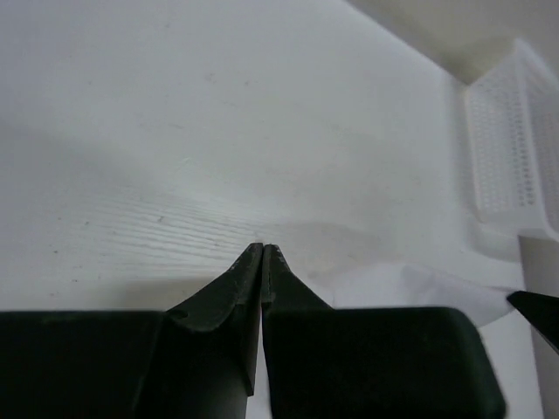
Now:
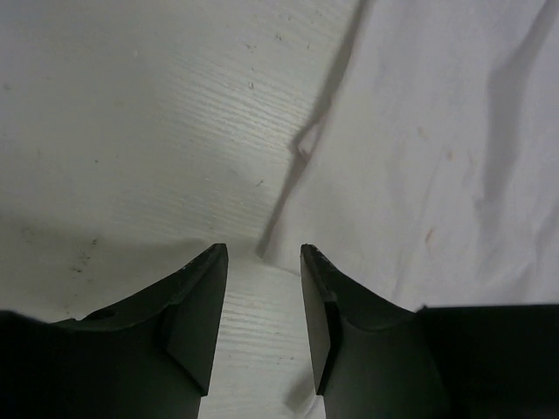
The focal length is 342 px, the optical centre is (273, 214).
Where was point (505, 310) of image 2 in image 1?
on the gripper
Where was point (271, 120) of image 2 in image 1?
hidden
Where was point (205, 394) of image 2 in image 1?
on the gripper
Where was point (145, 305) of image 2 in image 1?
on the gripper
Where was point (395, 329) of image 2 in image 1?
on the gripper
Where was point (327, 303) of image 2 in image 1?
on the gripper
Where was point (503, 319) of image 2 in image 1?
on the gripper
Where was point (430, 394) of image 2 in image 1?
on the gripper
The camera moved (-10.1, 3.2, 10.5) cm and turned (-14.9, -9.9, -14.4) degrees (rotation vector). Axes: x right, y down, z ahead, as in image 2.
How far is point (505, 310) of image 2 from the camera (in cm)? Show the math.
In image 1: it moves with the camera, so can't triangulate
Depth: about 3.4 cm
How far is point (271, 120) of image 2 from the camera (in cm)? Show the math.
In image 1: hidden, so can't triangulate
Depth: about 16.3 cm
